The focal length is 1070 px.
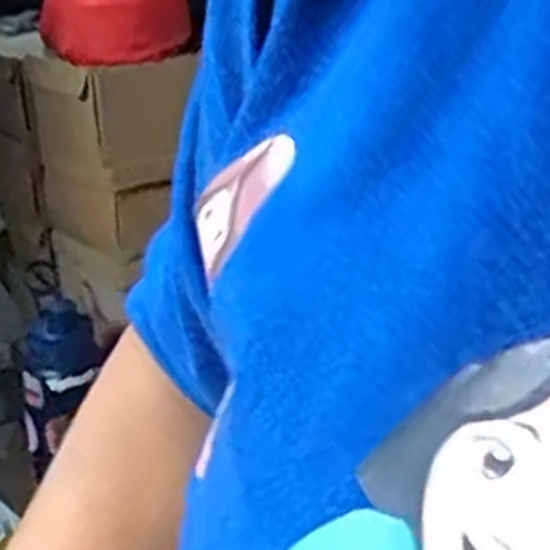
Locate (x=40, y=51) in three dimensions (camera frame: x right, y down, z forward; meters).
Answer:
(-0.264, -0.252, 1.194)

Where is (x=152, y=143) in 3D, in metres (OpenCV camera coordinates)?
(-0.130, -0.139, 1.131)

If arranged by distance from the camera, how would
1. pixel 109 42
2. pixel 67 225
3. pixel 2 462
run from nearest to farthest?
pixel 109 42
pixel 67 225
pixel 2 462

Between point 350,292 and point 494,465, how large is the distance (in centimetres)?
3.9

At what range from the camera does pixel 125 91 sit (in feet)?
3.625

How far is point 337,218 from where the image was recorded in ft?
0.614

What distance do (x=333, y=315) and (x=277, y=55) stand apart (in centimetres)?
6.7

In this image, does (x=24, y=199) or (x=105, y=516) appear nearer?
(x=105, y=516)

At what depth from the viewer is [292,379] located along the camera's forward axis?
17.8 centimetres

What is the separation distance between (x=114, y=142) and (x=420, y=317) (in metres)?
0.967

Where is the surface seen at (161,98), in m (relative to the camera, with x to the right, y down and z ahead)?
(-0.120, -0.188, 1.135)

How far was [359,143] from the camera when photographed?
0.191 m

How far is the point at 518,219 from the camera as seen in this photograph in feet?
0.550

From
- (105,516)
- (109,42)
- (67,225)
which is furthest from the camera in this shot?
(67,225)

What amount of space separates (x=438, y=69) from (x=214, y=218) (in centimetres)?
6.0

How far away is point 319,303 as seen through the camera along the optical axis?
182 mm

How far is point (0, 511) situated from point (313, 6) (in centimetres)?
72.5

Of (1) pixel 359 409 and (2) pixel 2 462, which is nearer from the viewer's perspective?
(1) pixel 359 409

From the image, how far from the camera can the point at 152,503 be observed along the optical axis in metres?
0.370

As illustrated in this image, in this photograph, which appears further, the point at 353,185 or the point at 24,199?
the point at 24,199

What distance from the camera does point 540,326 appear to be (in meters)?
0.160

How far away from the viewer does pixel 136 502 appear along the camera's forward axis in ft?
1.211

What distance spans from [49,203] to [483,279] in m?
1.120
